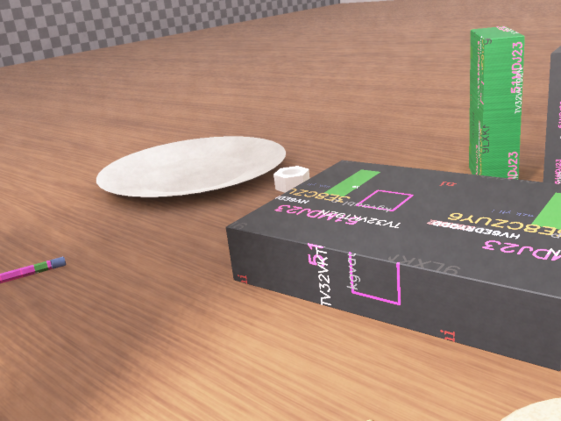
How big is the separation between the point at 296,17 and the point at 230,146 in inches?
99.99

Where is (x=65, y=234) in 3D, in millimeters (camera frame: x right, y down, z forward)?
(-246, 28, 687)

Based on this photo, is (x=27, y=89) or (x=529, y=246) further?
(x=27, y=89)

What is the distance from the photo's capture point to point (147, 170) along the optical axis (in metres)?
0.871

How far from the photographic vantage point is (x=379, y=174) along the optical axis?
603 millimetres

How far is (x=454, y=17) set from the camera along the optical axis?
240.8cm

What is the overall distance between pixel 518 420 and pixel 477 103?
0.543 metres

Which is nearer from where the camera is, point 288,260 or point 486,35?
point 288,260

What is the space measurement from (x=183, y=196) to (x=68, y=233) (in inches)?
5.89

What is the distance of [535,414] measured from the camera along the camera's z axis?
0.177 meters

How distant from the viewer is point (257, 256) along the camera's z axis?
20.07 inches

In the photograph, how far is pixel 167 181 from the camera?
32.06 inches

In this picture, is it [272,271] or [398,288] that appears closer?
[398,288]

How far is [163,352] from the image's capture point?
1.469 feet

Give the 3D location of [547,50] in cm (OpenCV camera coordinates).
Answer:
(65.8, -39.5, 148.0)

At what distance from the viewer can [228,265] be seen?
22.44 inches

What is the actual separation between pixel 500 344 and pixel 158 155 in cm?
63.7
